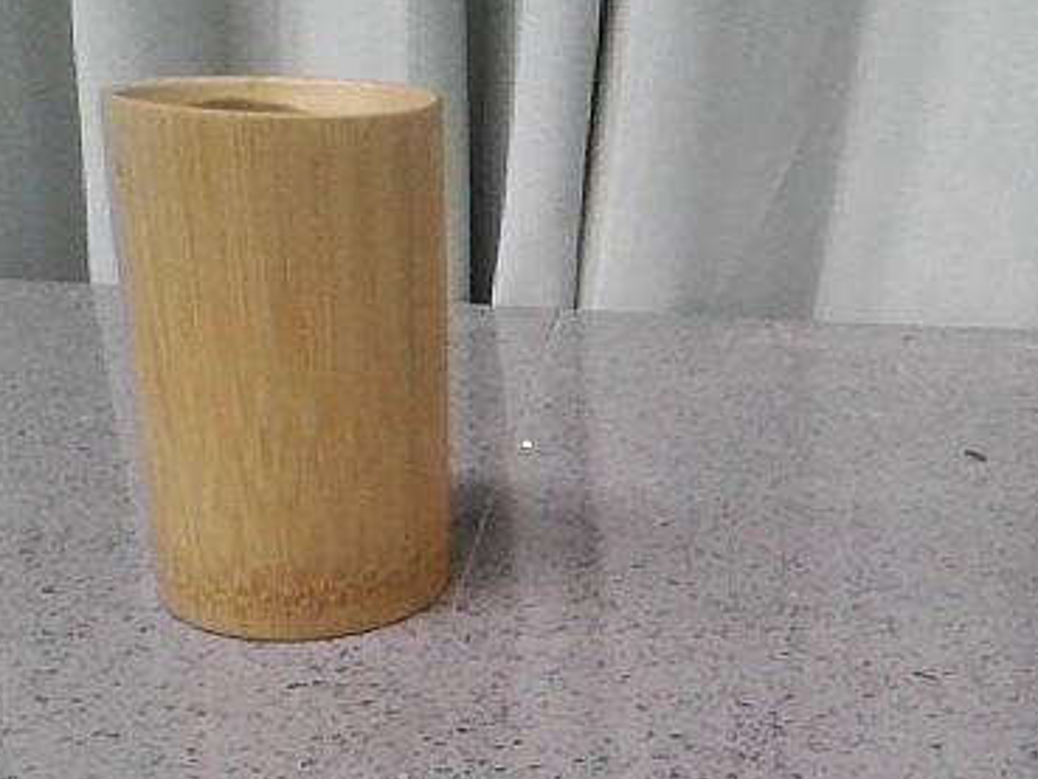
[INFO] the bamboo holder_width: 7.6 cm
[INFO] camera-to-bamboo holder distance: 32.0 cm
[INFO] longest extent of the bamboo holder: 14.7 cm
